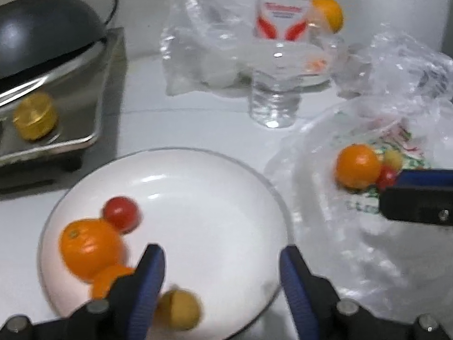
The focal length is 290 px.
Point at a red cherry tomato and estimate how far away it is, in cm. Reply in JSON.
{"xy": [119, 211], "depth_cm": 20.1}
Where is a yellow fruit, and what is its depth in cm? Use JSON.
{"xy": [179, 308], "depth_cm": 14.7}
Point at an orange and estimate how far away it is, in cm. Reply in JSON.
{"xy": [91, 245], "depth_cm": 16.1}
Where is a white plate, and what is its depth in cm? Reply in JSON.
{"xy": [217, 219], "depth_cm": 22.3}
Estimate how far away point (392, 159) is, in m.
0.270
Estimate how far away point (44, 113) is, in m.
0.198
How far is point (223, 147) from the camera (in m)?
0.310
